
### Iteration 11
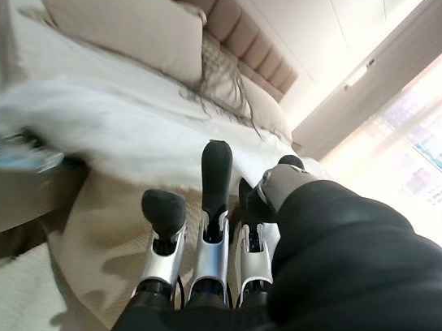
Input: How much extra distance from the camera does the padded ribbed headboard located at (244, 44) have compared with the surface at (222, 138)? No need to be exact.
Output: Looks like 52 cm.
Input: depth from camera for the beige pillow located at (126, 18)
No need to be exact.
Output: 81 cm from the camera.
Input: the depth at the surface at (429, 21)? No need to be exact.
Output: It's 215 cm away.
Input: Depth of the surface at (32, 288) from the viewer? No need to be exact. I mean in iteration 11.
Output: About 23 cm.
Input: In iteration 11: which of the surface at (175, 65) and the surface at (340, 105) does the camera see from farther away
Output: The surface at (340, 105) lies farther out.

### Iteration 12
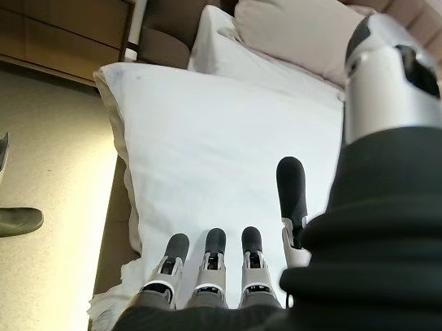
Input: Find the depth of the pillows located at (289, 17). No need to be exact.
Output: 81 cm from the camera.
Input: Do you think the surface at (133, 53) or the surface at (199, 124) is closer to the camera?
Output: The surface at (199, 124) sits closer.
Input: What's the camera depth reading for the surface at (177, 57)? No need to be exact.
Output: Depth: 84 cm.
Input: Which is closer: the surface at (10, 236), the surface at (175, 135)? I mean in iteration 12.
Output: Closer: the surface at (175, 135)
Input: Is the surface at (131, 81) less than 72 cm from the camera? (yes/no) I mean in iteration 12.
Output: yes
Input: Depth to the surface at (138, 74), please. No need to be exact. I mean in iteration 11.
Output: It's 83 cm away.
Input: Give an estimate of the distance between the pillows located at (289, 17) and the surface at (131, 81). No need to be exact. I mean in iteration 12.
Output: I get 67 cm.
